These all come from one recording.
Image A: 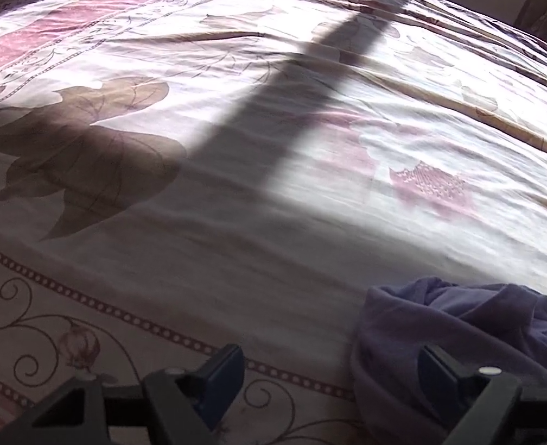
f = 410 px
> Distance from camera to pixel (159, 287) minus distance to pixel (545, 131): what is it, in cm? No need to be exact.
-30
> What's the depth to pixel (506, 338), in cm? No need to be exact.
17
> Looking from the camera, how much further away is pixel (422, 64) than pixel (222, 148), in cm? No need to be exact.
26
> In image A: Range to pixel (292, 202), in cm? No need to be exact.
29
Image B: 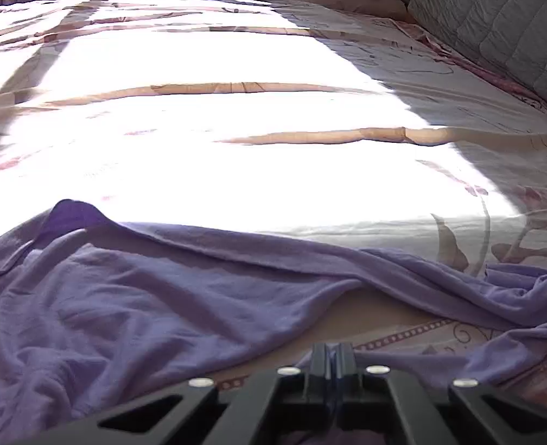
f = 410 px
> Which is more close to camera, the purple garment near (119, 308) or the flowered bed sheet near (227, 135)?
purple garment
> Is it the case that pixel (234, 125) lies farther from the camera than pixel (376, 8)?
no
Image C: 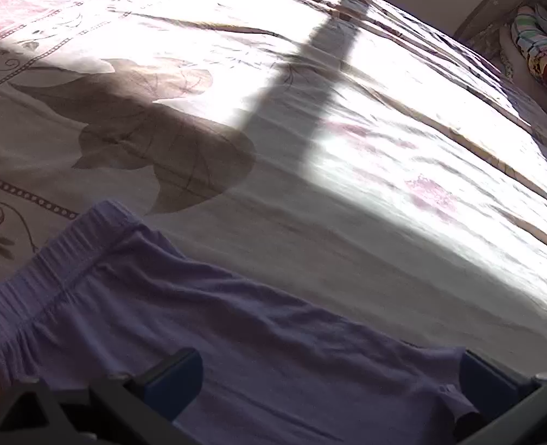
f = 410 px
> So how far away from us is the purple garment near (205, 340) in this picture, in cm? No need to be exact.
20
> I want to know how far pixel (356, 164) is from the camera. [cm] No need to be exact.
40
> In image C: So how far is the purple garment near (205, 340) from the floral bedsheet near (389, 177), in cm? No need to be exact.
29
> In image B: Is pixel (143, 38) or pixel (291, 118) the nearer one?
pixel (291, 118)
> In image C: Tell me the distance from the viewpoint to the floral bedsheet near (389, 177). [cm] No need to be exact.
41
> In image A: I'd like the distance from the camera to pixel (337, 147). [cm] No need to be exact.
35
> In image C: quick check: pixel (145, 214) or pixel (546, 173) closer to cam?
pixel (145, 214)
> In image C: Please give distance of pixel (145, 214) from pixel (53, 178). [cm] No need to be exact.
7
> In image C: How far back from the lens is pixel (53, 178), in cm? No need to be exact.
24
